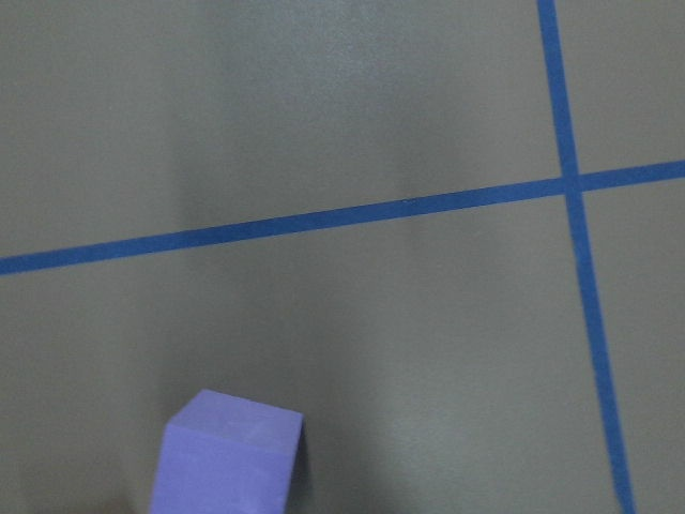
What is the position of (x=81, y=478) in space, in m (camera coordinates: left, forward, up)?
(0.157, 0.296, -0.134)

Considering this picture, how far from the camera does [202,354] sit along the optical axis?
11.54 inches

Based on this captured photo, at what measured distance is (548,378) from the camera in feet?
0.941

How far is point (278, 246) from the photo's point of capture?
291 millimetres

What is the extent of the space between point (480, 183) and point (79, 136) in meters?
0.238

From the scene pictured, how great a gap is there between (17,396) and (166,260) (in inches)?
4.85

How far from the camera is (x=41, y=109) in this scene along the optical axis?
0.294 metres

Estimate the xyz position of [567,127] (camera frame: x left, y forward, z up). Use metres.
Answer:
(-0.130, 0.284, 0.073)

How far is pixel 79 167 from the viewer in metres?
0.294

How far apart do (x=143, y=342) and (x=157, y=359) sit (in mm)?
13

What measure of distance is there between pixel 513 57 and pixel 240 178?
0.568 feet

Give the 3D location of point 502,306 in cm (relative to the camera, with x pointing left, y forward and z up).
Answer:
(-9.3, 28.7, -3.0)

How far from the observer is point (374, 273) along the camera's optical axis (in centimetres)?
28.9

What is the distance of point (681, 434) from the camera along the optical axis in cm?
28.5

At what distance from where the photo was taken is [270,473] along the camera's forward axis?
0.221 metres

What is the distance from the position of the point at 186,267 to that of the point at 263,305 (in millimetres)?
51

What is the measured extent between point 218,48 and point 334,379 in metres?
0.206

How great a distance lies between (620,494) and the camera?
0.286 metres
